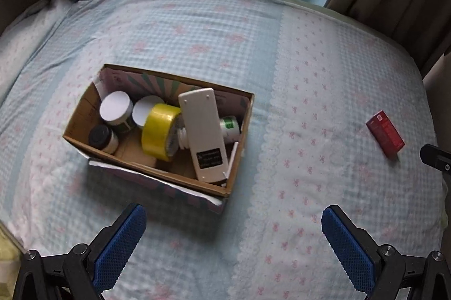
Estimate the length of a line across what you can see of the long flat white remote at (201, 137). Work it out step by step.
Actual size: about 5.8 cm
Edges: (187, 140), (222, 133)
Apparent size = sqrt((222 - 187)^2 + (140 - 133)^2) = 36 px
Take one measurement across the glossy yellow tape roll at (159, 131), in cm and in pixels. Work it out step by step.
Actual size: about 9.2 cm
Edges: (157, 159), (167, 104)
Apparent size = sqrt((167 - 157)^2 + (159 - 104)^2) = 56 px
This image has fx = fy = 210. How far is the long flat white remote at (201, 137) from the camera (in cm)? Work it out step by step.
Distance = focal length * actual size / apparent size = 210 * 5.8 / 36 = 33.8 cm
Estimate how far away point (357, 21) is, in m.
0.627
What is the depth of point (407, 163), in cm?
40.2
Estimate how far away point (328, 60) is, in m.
0.505
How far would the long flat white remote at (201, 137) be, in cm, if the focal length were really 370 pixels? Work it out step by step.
Distance = focal length * actual size / apparent size = 370 * 5.8 / 36 = 59.6 cm
